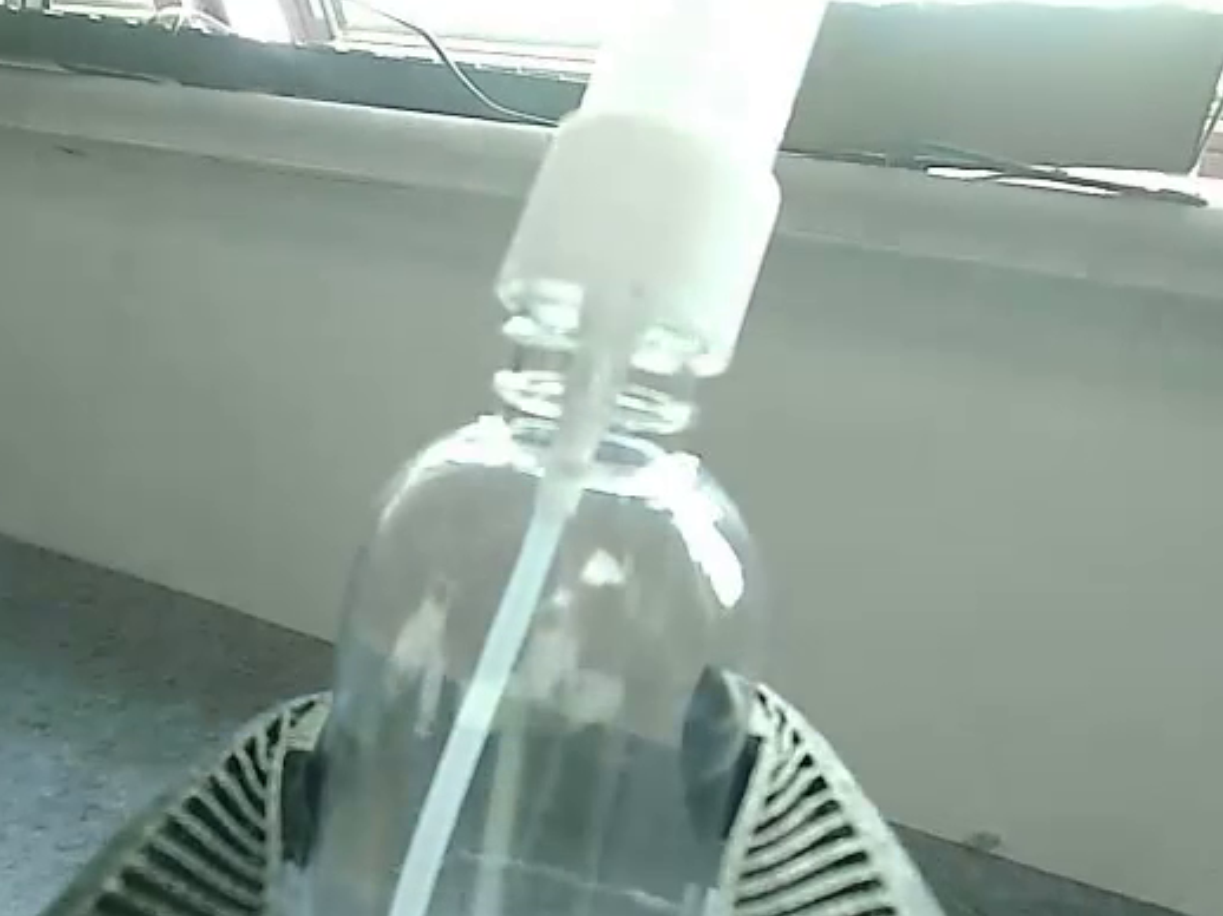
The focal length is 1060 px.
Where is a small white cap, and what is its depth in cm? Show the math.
Pixel: (650, 216)
Endpoints: (583, 103), (770, 170)
Span in the image = √((770 − 583)² + (170 − 103)²) = 199 px
Physical span ≈ 1.8 cm
Depth = focal length × physical span / span in the image = 1060 × 1.8 / 199 = 9.6 cm
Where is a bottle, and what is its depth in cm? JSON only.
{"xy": [560, 912], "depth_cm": 10.8}
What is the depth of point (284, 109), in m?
0.489
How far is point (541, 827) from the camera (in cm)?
10.5
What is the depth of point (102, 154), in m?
0.577
